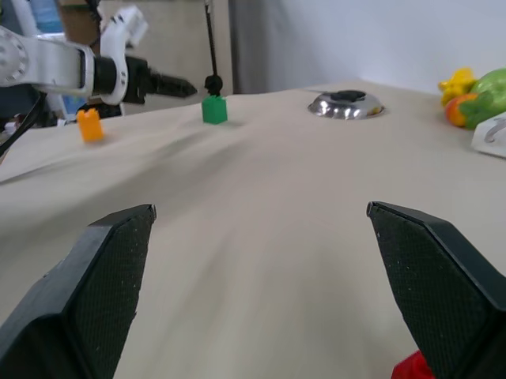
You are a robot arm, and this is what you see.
From this photo, how wide is the orange-yellow cube at pixel 90,125?
3.5 centimetres
Quick question, how long is the orange-yellow cube at pixel 90,125?
5.4 centimetres
